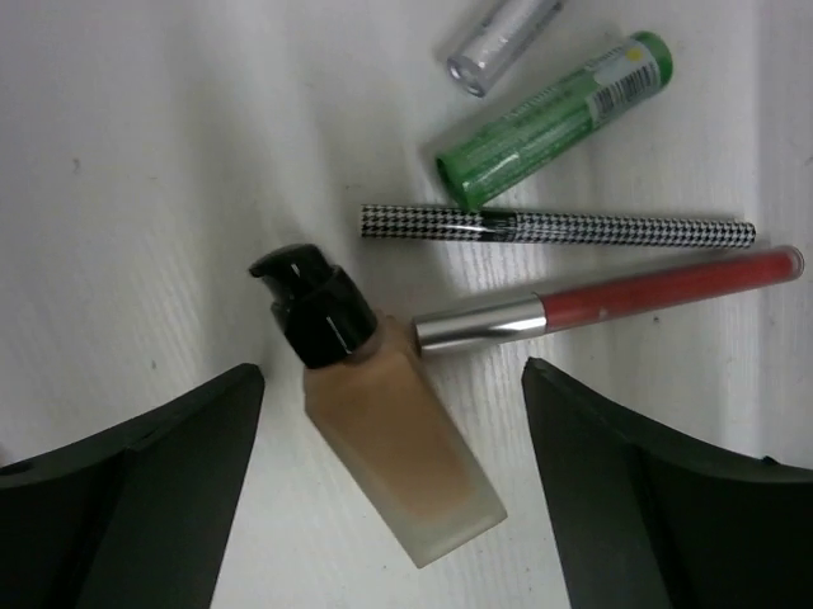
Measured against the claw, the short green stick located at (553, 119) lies right.
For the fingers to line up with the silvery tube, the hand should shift 3.0 centimetres right.
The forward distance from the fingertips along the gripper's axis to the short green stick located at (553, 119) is 4.2 centimetres.
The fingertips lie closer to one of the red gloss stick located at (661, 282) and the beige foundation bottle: the beige foundation bottle.
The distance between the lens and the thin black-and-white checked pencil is 15.3 centimetres.
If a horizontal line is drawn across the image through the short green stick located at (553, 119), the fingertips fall below it.
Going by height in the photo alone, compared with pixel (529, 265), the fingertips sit lower.
